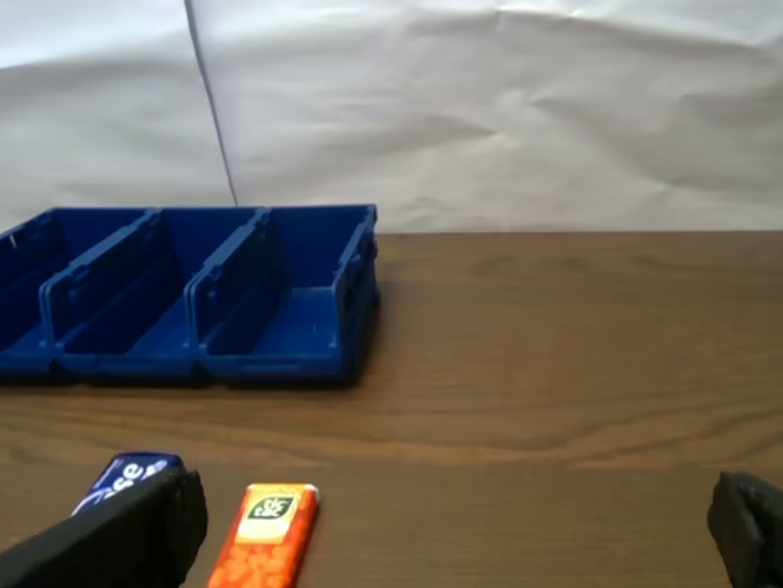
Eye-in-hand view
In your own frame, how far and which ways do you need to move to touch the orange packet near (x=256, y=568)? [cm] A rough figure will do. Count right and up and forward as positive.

[-10, -15, 9]

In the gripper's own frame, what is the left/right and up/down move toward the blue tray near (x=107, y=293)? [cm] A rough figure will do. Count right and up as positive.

[-27, -11]

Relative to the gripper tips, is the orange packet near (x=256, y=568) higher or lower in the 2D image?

lower

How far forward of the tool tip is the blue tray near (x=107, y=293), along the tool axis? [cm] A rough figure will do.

29

